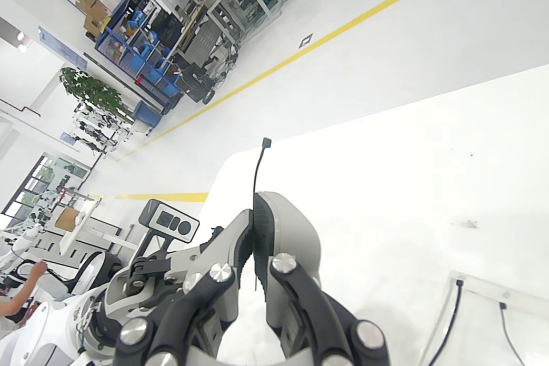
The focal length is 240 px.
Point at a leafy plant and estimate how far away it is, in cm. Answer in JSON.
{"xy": [78, 82], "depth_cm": 447.2}
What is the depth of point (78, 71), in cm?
446.3
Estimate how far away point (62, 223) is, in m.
2.498
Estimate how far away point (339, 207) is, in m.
0.331
